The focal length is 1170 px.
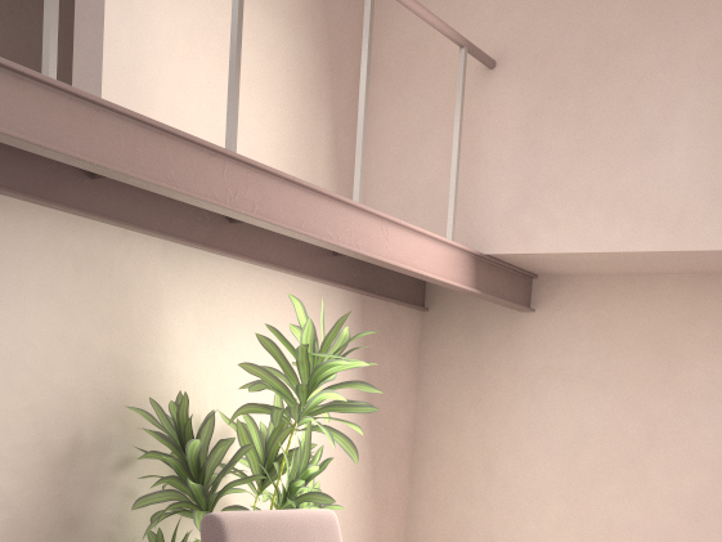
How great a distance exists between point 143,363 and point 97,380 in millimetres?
284

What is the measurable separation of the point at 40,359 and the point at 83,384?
0.24 meters

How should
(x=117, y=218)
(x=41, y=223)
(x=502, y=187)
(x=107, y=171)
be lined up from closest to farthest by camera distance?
(x=107, y=171) → (x=41, y=223) → (x=117, y=218) → (x=502, y=187)

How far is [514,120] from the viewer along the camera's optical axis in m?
6.27

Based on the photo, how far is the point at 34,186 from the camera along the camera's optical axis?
4621 mm

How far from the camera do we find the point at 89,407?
4.80 m

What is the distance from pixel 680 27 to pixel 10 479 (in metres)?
3.71

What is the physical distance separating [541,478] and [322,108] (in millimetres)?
2313

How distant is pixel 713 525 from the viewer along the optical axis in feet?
19.7

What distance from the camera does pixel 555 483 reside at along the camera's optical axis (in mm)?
6530

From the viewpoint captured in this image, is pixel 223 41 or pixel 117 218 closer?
pixel 117 218

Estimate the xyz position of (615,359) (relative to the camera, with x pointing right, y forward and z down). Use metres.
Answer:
(1.41, 6.47, 0.48)

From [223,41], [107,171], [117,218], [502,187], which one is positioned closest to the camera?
[107,171]

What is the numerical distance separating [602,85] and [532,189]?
59 cm

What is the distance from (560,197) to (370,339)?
1337mm

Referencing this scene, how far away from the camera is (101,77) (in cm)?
512

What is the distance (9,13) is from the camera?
7.01 meters

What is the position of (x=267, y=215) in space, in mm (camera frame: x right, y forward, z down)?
(-355, 4677, -195)

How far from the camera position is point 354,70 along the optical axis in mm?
6757

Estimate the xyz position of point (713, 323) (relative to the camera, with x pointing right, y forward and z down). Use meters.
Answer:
(1.87, 6.22, 0.27)

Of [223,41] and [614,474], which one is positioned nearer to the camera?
[223,41]

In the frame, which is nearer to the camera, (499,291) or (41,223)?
(41,223)

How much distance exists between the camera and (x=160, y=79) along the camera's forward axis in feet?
17.8
